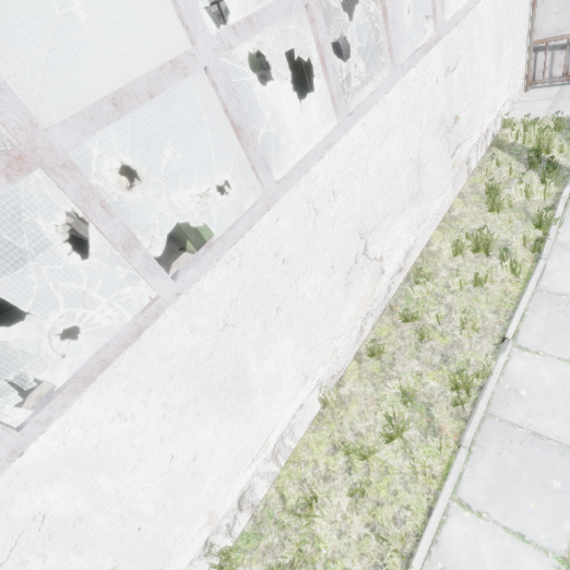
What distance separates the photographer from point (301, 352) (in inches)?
160

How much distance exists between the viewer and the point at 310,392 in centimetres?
437

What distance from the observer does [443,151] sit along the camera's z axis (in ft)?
18.9

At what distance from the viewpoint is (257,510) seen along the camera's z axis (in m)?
4.03

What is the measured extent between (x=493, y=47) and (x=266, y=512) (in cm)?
849

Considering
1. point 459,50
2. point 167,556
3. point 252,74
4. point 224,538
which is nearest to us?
point 167,556

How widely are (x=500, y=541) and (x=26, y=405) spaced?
315 inches

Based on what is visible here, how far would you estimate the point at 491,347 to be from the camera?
168 inches

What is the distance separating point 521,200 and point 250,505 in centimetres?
636

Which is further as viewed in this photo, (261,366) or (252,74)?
(252,74)

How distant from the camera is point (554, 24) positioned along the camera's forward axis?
7632mm

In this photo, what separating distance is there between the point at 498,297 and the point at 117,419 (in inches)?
189

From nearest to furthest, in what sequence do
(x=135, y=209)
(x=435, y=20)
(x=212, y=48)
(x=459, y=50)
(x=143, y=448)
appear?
(x=212, y=48)
(x=143, y=448)
(x=435, y=20)
(x=459, y=50)
(x=135, y=209)

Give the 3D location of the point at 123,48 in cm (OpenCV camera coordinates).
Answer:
(-802, -1186, 1862)

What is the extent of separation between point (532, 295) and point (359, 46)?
14.3m

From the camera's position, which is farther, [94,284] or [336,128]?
[94,284]

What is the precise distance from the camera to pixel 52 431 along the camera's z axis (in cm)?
231

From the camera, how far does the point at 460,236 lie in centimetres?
553

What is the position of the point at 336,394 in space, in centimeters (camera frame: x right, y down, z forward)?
(72, 150, 467)

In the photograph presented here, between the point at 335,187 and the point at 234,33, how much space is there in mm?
1708

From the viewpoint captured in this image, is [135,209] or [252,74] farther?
[252,74]

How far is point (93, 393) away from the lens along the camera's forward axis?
2.44 m

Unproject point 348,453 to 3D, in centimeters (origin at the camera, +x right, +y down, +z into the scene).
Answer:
(76, 199, 401)
